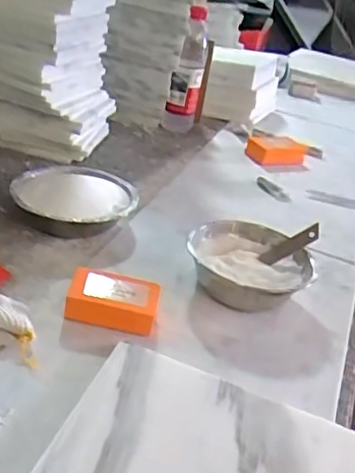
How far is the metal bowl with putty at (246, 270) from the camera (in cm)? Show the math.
Opposite edges: (187, 239), (317, 239)
Physical span ≈ 15.3 cm
Span in the image = 317 − 187 = 130 px
Focal length ≈ 580 px
Distance = focal length × physical span / span in the image = 580 × 15.3 / 130 = 68.3 cm
